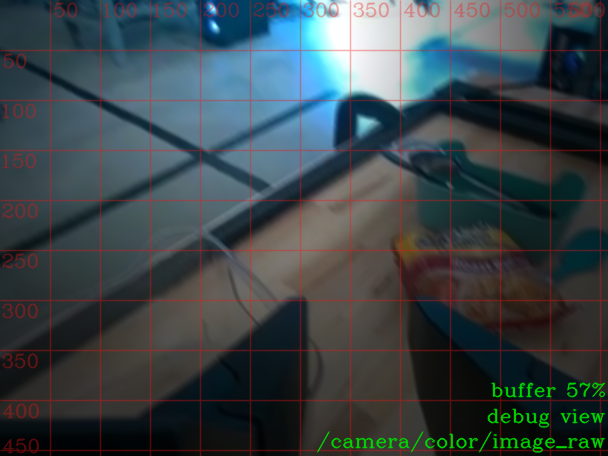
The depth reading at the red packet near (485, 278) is 0.38 m.
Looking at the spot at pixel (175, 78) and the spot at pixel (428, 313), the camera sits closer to the spot at pixel (428, 313).
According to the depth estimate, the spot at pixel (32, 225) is 2.04 m from the camera.
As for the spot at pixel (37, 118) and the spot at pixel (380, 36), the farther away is the spot at pixel (380, 36).
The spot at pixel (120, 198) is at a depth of 2.17 m.
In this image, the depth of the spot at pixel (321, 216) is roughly 0.54 m.
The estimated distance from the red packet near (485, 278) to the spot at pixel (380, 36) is 3.80 m.
